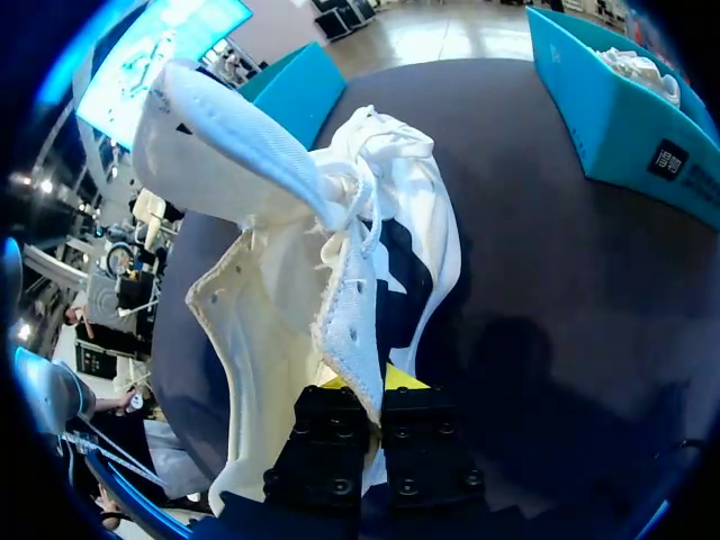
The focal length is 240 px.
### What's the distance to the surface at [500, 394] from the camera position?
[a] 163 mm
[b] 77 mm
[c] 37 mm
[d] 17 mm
[a]

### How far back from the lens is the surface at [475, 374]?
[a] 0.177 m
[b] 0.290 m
[a]

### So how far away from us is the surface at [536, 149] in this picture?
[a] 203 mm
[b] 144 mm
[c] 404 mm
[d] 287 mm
[a]

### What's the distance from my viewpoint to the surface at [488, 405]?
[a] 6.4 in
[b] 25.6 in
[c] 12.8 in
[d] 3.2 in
[a]

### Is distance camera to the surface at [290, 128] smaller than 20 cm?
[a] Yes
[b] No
[b]

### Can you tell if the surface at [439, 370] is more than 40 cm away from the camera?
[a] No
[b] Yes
[a]

